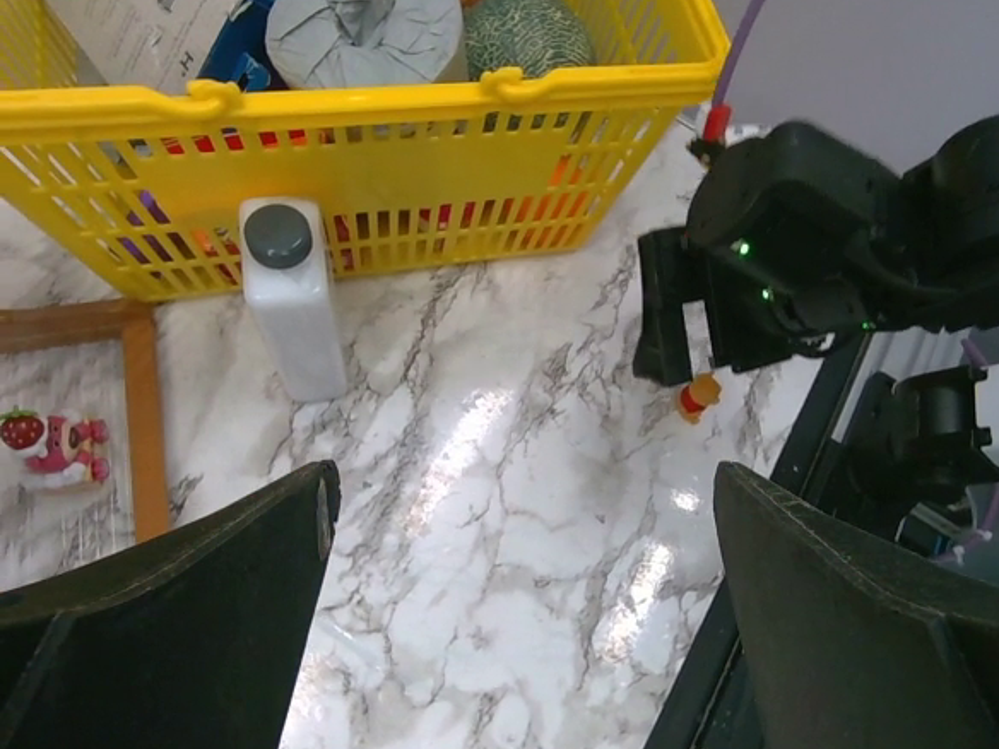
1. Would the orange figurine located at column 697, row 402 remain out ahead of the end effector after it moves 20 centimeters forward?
yes
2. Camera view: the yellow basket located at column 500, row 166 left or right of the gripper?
The yellow basket located at column 500, row 166? left.
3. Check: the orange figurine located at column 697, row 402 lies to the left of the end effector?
no
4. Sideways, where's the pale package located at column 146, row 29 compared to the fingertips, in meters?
0.246 meters left, more or less.
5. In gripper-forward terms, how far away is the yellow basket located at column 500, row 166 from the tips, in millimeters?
The yellow basket located at column 500, row 166 is 326 millimeters ahead.
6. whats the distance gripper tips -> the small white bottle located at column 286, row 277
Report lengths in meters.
The fingertips are 0.283 meters from the small white bottle located at column 286, row 277.
